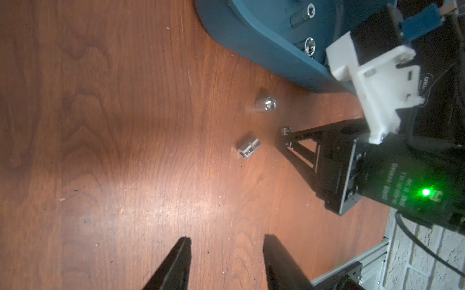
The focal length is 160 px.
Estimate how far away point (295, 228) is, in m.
0.279
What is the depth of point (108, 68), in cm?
12.9
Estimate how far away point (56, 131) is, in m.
0.120
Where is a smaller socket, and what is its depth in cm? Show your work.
Location: (264, 105)
Opposite edges: (254, 104), (276, 104)
Size in the image = 276 - 254 = 22 px
Real size ≈ 2.6 cm
Depth = focal length · real size / size in the image = 160 · 2.6 / 22 = 18.9 cm
